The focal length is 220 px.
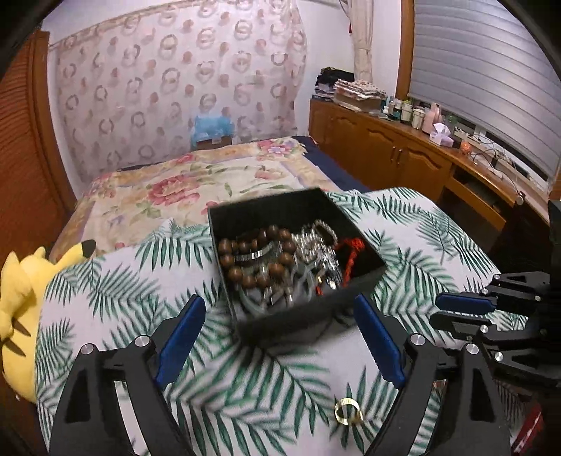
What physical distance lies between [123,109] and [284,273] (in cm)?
201.8

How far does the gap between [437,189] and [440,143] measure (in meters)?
0.29

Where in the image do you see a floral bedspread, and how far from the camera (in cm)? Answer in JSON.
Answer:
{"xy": [196, 186], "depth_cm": 92.3}

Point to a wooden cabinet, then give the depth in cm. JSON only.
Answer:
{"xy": [403, 154], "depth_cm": 114.2}

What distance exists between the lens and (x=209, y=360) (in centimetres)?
15.5

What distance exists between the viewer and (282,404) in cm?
13.1

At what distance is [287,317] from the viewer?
0.478 feet

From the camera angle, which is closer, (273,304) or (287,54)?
(273,304)

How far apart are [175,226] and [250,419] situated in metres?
0.62

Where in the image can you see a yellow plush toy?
(21, 302)

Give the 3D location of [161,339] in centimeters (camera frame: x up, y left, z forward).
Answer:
(-4.2, 4.9, 7.2)

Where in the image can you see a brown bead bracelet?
(258, 256)

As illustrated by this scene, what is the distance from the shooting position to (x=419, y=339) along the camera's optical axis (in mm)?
67

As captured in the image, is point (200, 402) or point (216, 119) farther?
point (216, 119)

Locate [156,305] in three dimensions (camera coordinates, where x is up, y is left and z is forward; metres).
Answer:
(-0.068, 0.127, 0.187)

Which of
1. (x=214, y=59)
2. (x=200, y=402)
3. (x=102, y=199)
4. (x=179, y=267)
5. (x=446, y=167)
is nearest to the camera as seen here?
(x=200, y=402)

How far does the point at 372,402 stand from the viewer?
0.420 ft

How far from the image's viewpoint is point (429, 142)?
95.8cm

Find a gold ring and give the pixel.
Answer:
(345, 412)

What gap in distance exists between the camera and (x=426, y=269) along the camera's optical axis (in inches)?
9.11

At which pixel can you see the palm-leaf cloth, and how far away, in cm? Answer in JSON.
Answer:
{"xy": [116, 281], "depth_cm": 20.1}

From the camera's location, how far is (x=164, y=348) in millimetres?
68

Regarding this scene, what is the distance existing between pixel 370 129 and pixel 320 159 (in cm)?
56.4
